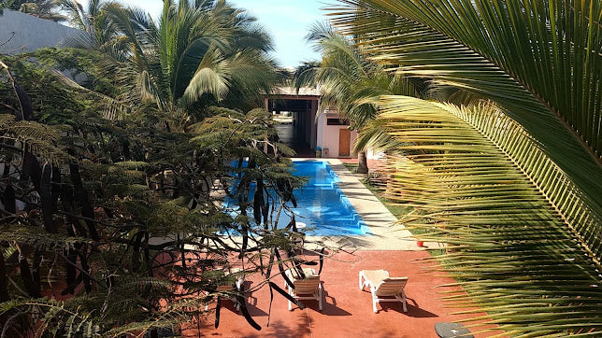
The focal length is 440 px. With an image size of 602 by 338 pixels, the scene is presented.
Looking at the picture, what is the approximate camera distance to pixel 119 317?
7.90ft

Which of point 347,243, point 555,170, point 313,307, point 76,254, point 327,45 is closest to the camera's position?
point 555,170

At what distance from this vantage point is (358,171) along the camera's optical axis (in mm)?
21297

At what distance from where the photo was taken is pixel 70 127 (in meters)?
3.78

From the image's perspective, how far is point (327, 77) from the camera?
49.9 ft

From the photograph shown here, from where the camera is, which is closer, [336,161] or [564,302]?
[564,302]

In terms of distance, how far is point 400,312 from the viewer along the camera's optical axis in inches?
282

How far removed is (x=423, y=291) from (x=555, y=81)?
7.03 meters

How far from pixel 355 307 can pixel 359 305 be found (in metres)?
0.10

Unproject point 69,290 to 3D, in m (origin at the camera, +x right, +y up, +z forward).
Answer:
(-1.56, -0.82, 2.94)

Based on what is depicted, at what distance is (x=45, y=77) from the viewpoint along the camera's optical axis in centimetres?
510

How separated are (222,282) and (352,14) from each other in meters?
1.98

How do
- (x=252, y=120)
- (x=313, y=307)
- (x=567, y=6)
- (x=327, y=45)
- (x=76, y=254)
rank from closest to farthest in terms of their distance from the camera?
(x=567, y=6) < (x=76, y=254) < (x=252, y=120) < (x=313, y=307) < (x=327, y=45)

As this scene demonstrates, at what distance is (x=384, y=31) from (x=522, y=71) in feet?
2.22

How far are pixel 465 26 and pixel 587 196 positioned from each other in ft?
2.59

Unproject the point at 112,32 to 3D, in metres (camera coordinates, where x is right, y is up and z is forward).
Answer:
(-6.75, 4.91, 15.67)

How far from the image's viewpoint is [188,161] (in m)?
5.21

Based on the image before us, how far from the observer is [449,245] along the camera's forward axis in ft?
6.93

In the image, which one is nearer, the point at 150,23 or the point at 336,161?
the point at 150,23

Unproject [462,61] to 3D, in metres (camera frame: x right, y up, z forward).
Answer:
(0.68, 0.46, 1.85)

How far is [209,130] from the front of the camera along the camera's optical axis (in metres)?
4.73

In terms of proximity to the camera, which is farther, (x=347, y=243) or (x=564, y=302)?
(x=347, y=243)

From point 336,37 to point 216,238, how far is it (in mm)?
11594
